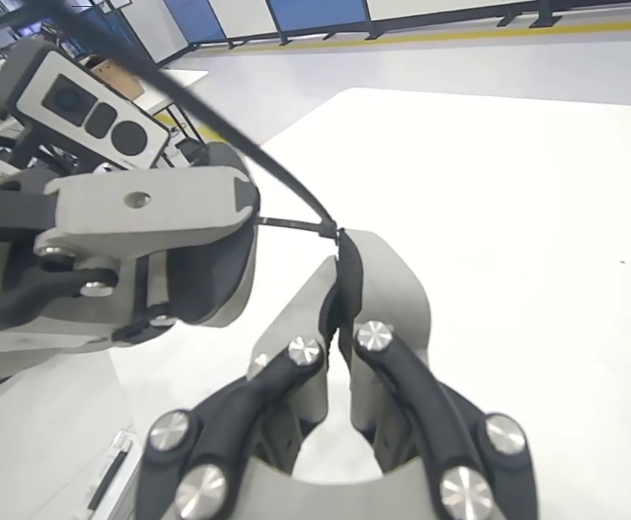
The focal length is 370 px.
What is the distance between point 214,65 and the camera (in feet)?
12.17

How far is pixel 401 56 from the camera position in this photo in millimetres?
2230

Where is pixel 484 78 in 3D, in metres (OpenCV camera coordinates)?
(0.885, -0.932, 1.694)

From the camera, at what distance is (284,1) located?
10.327ft

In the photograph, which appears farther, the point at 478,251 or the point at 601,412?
the point at 478,251

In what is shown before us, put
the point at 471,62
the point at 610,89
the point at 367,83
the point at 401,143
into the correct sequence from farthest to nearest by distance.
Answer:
the point at 367,83 → the point at 471,62 → the point at 610,89 → the point at 401,143

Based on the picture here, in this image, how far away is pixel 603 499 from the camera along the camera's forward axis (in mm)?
163

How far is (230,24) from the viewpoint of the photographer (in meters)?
3.84

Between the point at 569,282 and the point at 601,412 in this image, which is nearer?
the point at 601,412

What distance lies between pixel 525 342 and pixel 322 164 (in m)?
0.36

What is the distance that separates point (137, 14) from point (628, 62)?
4856 mm

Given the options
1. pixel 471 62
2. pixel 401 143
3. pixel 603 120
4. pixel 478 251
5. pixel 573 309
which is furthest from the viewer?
pixel 471 62

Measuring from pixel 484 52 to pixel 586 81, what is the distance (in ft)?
2.18

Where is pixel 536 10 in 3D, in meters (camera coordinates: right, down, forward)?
(1.289, -1.440, 1.867)

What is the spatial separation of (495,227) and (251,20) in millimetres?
4138

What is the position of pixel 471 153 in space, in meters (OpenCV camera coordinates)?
(0.191, -0.127, 0.394)

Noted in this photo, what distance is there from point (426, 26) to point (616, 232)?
9.198 feet

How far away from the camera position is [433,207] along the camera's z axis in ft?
1.18

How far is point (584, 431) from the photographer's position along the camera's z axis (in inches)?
7.27

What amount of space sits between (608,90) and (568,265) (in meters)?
1.61

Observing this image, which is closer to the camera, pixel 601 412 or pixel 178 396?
pixel 601 412

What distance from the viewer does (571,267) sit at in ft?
0.84

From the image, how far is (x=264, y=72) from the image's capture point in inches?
117.40
